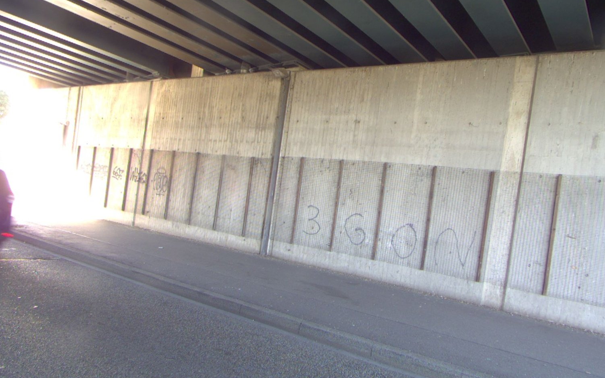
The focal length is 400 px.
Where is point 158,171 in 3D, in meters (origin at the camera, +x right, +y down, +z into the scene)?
(-4.46, -0.50, 12.53)

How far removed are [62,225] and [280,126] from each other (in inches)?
266

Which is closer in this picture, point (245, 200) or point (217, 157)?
point (245, 200)

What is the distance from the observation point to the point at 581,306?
625 centimetres

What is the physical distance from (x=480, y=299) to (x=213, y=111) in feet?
27.3

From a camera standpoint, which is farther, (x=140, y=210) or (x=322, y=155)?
(x=140, y=210)

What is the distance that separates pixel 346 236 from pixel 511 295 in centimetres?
344

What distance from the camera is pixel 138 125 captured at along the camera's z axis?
1331 centimetres

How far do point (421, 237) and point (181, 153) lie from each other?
7.54 meters

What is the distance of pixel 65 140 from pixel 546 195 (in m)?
16.2

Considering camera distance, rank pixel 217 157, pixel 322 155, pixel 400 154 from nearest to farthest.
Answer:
pixel 400 154, pixel 322 155, pixel 217 157

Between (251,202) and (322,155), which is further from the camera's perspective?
(251,202)

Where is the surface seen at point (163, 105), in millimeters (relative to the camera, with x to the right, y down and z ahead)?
(-4299, -2503, 12703)

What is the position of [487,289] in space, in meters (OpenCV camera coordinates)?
(3.41, 1.77, 7.07)

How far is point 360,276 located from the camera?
27.6 feet

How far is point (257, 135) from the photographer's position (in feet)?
34.2

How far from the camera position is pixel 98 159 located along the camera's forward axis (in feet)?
47.1

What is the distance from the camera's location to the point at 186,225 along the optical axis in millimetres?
11585

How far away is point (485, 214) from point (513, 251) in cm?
81

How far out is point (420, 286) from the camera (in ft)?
25.3

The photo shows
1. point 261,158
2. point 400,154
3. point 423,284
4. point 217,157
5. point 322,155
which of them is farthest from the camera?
point 217,157

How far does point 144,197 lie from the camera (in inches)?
503

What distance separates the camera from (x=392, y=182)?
8.27 meters
